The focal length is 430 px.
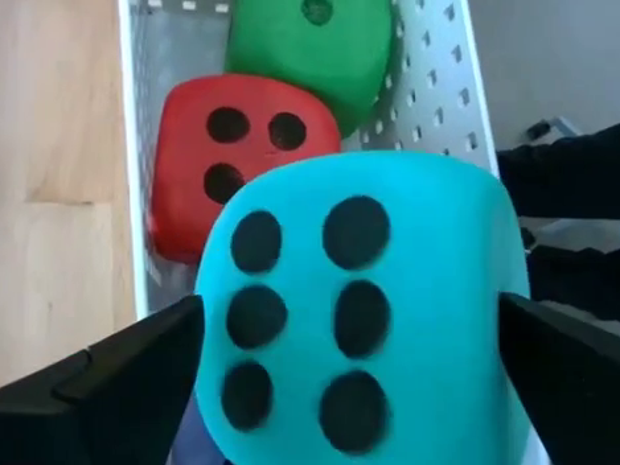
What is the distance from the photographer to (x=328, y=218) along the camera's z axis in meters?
0.100

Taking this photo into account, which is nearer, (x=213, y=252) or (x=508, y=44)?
(x=213, y=252)

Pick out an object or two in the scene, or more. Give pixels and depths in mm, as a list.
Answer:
- red die [237, 161]: 180 mm
- green die [310, 42]: 204 mm
- teal die [362, 312]: 93 mm
- white perforated tray [455, 86]: 191 mm

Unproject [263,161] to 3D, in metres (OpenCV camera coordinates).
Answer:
(-0.020, -0.030, 0.182)

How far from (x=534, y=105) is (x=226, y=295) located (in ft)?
5.259

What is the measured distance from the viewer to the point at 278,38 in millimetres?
200

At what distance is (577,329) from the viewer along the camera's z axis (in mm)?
82

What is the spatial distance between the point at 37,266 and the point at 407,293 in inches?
8.53

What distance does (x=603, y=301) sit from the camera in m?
0.788

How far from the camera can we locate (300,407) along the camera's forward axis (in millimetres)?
96

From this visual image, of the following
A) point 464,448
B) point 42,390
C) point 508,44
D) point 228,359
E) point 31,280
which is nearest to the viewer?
point 42,390

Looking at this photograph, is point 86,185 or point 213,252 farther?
point 86,185

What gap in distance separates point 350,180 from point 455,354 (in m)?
0.043

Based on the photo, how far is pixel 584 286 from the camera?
82.6 cm

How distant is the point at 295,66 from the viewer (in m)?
0.199

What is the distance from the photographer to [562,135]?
1.389 metres

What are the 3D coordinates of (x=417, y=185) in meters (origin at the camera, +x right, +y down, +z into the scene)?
(0.023, -0.010, 0.092)

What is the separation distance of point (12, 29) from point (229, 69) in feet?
0.453
